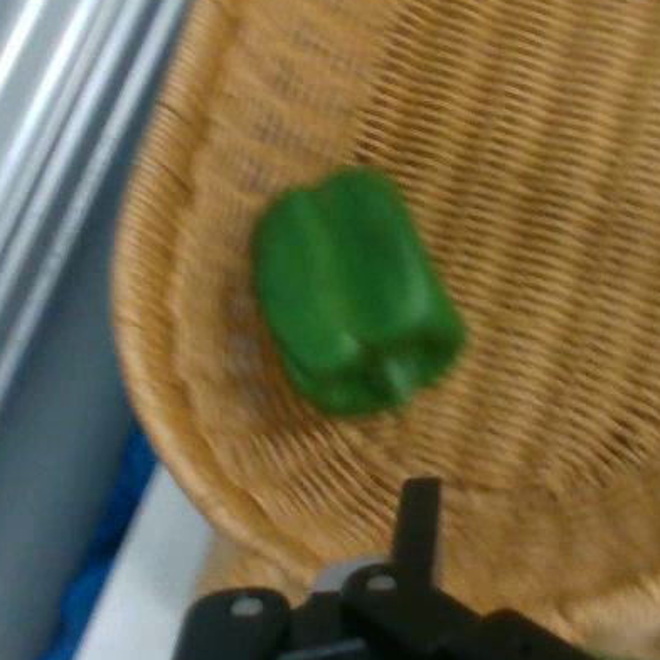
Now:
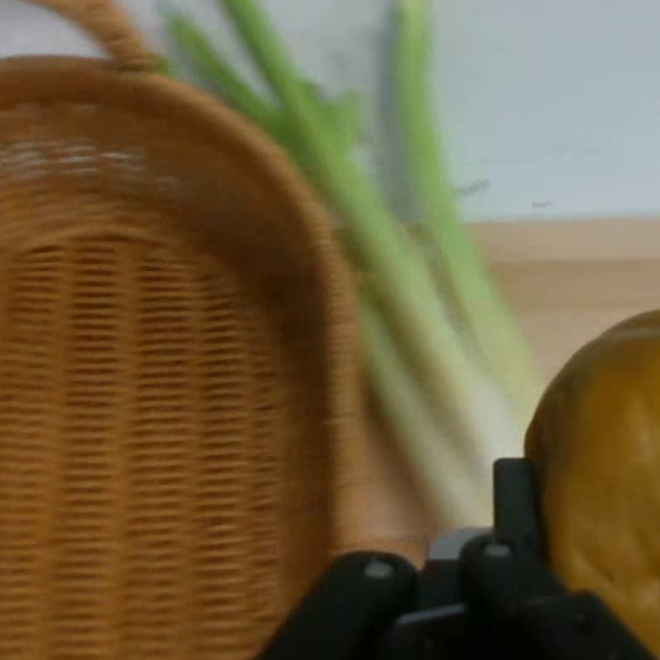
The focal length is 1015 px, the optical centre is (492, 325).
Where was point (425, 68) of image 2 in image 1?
out of view
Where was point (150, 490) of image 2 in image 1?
[635, 147]
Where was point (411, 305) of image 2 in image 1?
out of view
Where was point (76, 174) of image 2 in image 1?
out of view
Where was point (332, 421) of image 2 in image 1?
out of view
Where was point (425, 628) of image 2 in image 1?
moved
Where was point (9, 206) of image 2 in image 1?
out of view
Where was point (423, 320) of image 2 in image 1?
out of view
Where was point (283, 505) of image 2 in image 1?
out of view
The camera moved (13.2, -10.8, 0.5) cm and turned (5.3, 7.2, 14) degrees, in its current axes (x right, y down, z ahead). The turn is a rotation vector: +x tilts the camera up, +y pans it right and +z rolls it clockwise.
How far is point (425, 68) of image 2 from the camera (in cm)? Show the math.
Match in image 1: out of view, so can't triangulate
Estimated depth ≈ 47.6 cm
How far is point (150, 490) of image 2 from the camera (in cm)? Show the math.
Match in image 1: (635, 147)
Lens distortion: small
Without the rotation = (635, 147) rotated by (-5.3, -7.2, -14) degrees = (472, 229)
Disparity in x = 472 - 150 = 322 px
Pixels from centre = 472 - 492 = -20 px
Depth = (focal length · move right - pixels from centre · move ahead) / disparity = (1015 · 13.2 - (-20) · 0.5) / 322 = (13398 - (-10)) / 322 = 13408 / 322 = 41.6 cm
